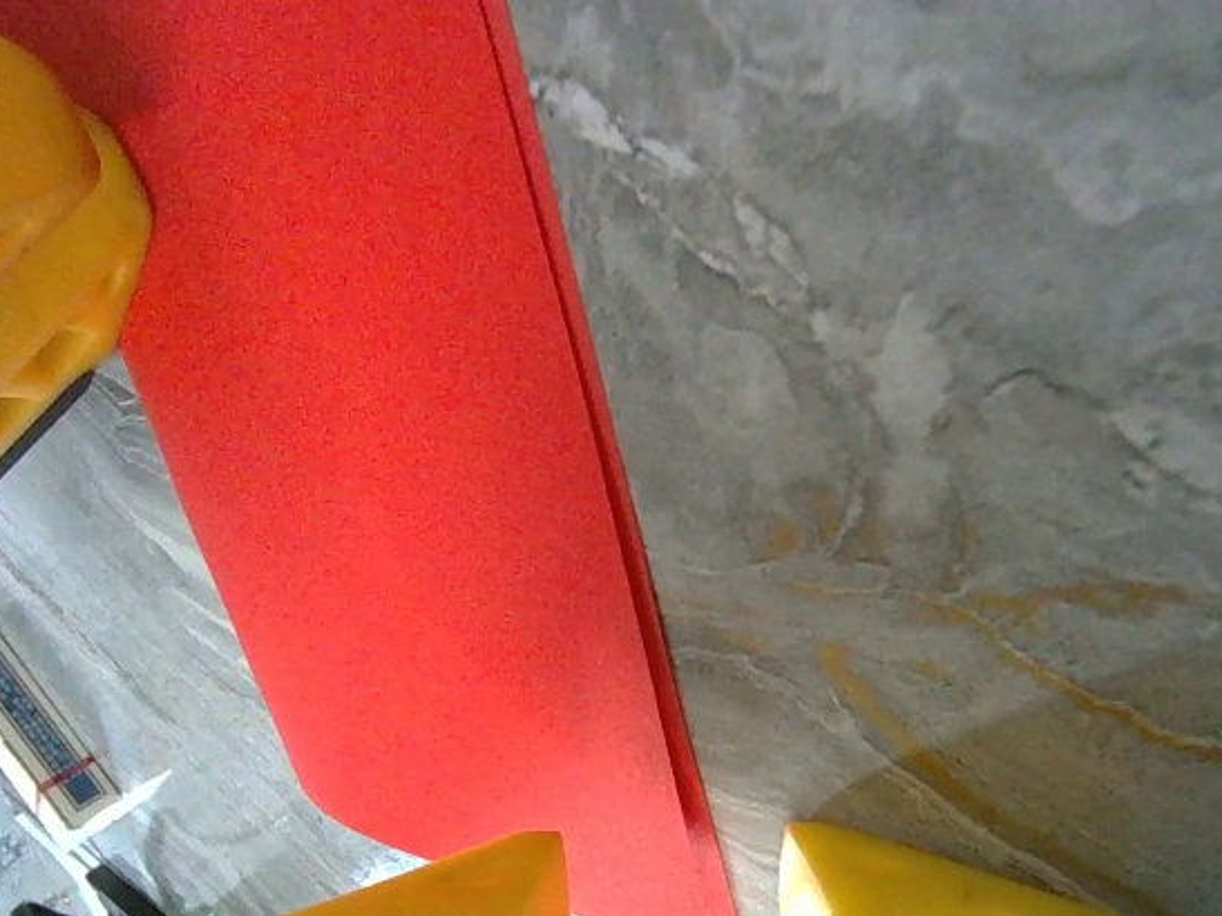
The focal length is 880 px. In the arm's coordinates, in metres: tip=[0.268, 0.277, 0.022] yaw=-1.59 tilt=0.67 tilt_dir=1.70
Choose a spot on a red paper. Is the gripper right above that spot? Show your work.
Red paper: at (360, 356)
Spot straight below the gripper: (721, 821)
Offset right in the image ≈ -0.048 m
Offset up in the image ≈ 0.046 m
Image right, in the arm's axes = (cos(yaw), sin(yaw)) = (cos(-1.59), sin(-1.59)) = (-0.019, -1.000)
Image up, in the arm's axes = (-sin(yaw), cos(yaw)) = (1.000, -0.019)
Move = offset right × image right + offset up × image up = -0.048 × (-0.019, -1.000) + 0.046 × (1.000, -0.019) = (0.047, 0.047) m
Goal = tip + move = (0.268, 0.277) + (0.047, 0.047) = (0.315, 0.324) m
Length of the move = √(0.047² + 0.047²) = 0.066 m
Lined up (within 0.02 m)? 0.066 ≥ 0.02, so no
